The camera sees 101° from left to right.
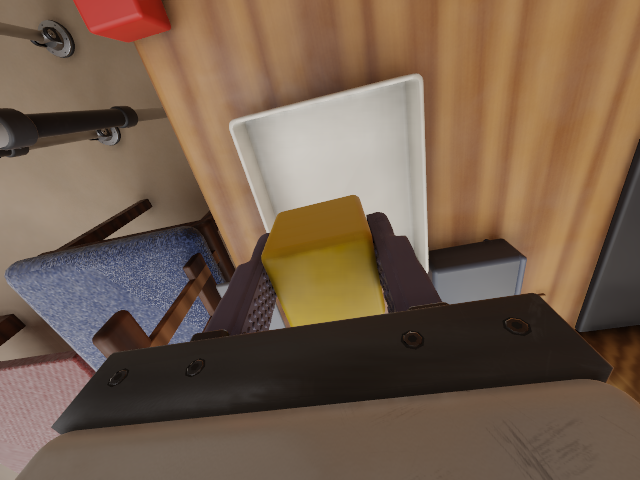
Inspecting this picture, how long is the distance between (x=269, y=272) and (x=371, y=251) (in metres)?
0.05

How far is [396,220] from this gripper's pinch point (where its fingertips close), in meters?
0.21

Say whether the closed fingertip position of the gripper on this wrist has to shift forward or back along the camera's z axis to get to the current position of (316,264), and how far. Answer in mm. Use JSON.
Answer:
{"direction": "back", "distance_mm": 37}

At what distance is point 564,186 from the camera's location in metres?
0.32

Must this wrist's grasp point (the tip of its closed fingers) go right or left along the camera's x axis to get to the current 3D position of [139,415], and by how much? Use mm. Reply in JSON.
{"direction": "left", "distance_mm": 40}

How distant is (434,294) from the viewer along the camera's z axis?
8.3cm

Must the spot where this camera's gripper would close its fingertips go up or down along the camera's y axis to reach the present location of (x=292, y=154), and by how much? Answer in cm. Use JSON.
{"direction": "up", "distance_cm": 9.7}

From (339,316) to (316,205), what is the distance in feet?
0.20

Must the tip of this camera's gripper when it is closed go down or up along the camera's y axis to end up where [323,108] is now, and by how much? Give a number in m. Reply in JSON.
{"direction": "up", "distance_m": 0.139}

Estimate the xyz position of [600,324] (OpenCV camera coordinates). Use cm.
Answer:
(44.3, 13.3, 41.7)

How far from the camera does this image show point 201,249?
618 mm

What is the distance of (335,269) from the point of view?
0.382ft

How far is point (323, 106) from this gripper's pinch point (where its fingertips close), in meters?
0.19

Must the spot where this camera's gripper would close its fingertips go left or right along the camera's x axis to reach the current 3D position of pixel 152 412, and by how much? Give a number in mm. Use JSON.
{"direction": "left", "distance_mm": 37}

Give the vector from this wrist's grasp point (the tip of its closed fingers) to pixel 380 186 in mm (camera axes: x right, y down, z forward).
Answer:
(71, -64, 169)

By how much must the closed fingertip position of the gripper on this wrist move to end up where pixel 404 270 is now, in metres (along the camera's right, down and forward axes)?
(0.028, 0.012, -0.057)

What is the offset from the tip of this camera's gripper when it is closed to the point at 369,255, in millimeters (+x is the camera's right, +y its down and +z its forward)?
(19, 8, -40)

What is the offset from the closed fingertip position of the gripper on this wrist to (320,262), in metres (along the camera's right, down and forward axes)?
(-0.002, 0.011, -0.038)

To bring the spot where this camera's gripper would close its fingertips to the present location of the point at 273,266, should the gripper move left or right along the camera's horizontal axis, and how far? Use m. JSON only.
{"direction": "left", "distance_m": 0.023}

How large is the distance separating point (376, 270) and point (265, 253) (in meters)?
0.05
